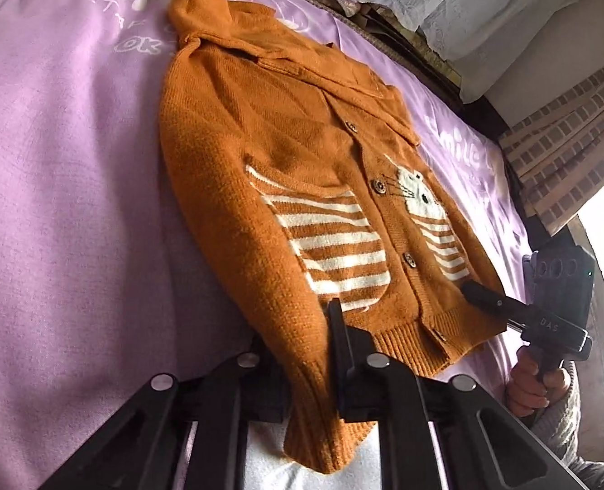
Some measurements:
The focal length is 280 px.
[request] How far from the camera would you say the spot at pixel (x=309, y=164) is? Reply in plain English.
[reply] Its depth is about 0.168 m.
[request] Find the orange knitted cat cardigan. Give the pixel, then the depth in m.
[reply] (x=296, y=178), 0.158 m
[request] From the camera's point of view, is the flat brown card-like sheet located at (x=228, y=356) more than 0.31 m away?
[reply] I can't see the flat brown card-like sheet here.
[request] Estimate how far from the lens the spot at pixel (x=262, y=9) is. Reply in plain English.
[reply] The camera is 0.238 m from the spot at pixel (x=262, y=9).
